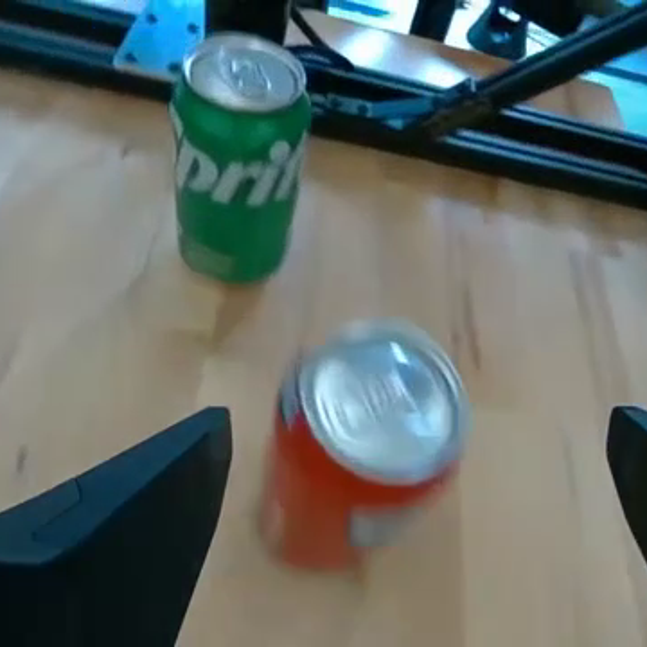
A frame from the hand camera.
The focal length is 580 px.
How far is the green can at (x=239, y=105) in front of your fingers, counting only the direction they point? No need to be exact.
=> 17 centimetres
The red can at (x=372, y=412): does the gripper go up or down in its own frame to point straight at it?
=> down
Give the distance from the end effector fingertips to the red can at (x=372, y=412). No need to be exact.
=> 8 centimetres
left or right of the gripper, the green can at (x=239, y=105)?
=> left
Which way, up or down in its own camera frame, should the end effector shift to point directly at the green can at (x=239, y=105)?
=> up
